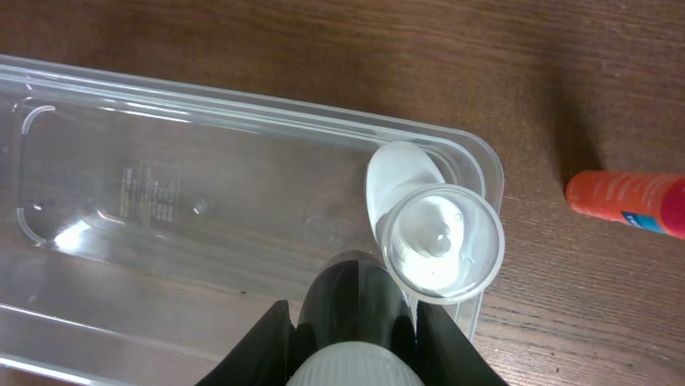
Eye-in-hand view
Between the spot at (526, 236) and the white calamine bottle seen at (443, 238), what's closest to the camera? Answer: the white calamine bottle seen at (443, 238)
In the actual world, the orange-red tube seen at (633, 204) is how far from the white calamine bottle seen at (443, 238)? I need it in millimetres. No need to be exact. Answer: 97 mm
Where along the depth axis is the orange-red tube seen at (633, 204), counting from the camera? I need it in millimetres. No need to be exact. Answer: 164 mm
